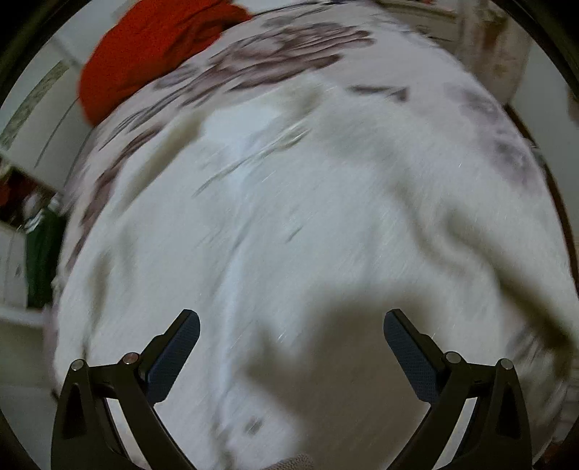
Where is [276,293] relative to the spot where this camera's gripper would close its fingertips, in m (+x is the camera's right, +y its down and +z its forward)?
(-0.014, 0.008, 0.064)

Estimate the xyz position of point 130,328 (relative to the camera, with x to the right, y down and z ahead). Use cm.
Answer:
(-20.6, 10.6, 20.9)

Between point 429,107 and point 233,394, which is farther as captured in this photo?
point 429,107

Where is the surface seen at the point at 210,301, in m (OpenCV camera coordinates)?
(-0.080, 0.055, 0.199)

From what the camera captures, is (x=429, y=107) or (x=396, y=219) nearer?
(x=396, y=219)

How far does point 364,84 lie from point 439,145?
18.6cm

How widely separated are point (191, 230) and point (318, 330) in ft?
0.56

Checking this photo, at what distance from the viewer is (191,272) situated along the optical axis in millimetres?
215

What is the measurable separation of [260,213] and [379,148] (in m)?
0.16

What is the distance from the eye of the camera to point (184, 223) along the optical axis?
238 mm

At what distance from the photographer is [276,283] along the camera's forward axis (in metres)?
0.20

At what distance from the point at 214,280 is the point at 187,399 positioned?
13.3 centimetres

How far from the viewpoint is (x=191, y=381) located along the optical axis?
0.560ft

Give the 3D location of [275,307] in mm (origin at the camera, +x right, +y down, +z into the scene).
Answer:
(-15, 55, 190)

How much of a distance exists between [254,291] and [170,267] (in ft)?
0.35

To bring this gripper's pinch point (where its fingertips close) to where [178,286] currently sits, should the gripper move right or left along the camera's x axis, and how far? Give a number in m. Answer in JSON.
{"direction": "left", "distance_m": 0.123}

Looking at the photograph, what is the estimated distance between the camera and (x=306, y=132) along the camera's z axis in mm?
253

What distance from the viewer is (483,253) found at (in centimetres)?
16.9

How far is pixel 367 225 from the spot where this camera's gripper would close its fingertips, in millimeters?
109

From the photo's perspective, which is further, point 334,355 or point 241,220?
point 241,220

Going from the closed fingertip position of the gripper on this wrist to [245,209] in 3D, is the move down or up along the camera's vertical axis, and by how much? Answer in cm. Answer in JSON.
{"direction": "up", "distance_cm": 7.3}

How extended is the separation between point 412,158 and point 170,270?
0.31 m

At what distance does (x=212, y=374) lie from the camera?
0.17 metres

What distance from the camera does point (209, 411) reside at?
158 millimetres

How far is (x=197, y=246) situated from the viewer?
0.734 feet
